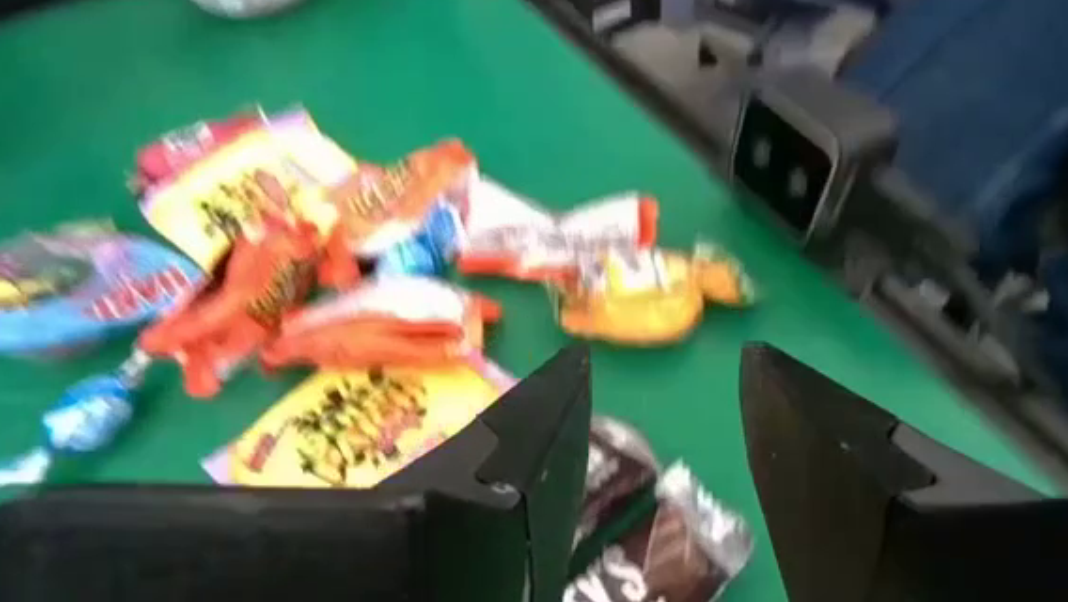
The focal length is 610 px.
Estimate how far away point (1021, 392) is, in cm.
17.7
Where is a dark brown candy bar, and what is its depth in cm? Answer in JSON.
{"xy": [683, 555], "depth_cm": 15.0}
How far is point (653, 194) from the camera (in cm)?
24.4
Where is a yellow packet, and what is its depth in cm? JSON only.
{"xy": [269, 172], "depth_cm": 25.3}
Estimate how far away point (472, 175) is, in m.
0.232
